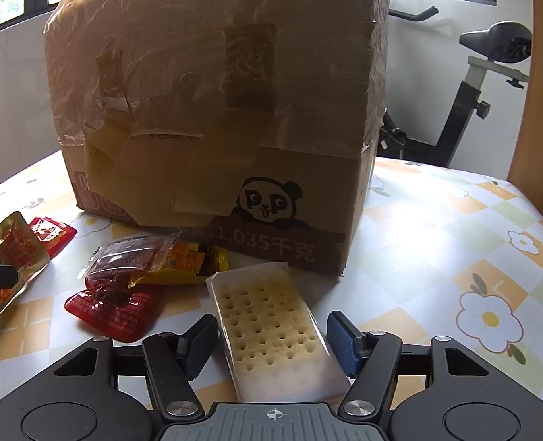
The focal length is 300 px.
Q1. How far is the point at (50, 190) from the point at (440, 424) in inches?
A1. 19.3

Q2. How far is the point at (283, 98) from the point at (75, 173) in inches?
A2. 9.3

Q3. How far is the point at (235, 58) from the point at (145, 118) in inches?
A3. 3.2

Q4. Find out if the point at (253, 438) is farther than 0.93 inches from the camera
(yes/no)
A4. yes

